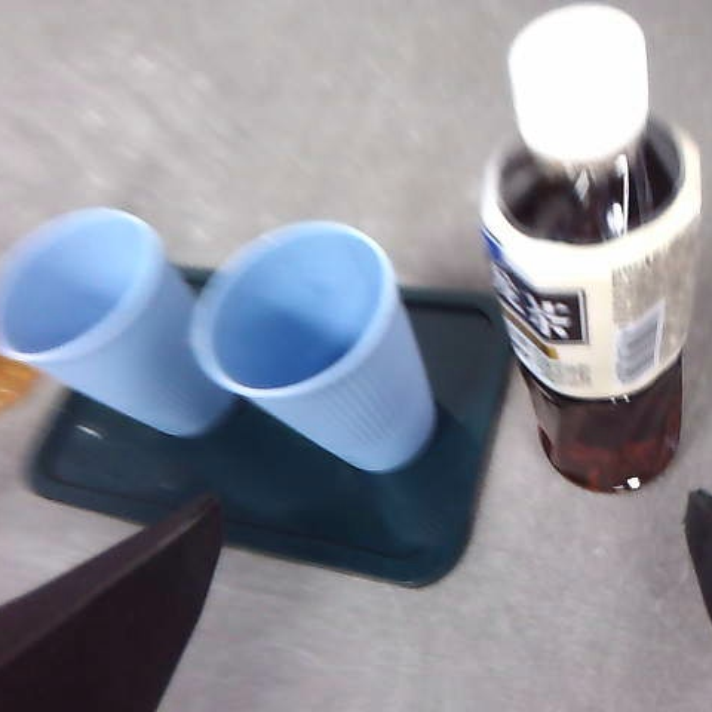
### Tell me whether the blue cup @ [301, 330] is left or right of the dark tea bottle in the image.
left

### The dark tea bottle: which way does the tray @ [295, 503] have to move to get there, right or left?
right

### To end up at the tray @ [295, 503], does the dark tea bottle have to move farther from the camera or closer to it?
farther

### down or up in the image to bring the gripper closer to the dark tea bottle?
up

### What depth direction, closer to the camera or farther from it, takes the blue cup to the dark tea bottle?
closer

### Down or up in the picture: which way must the blue cup go to end up at the dark tea bottle?
up

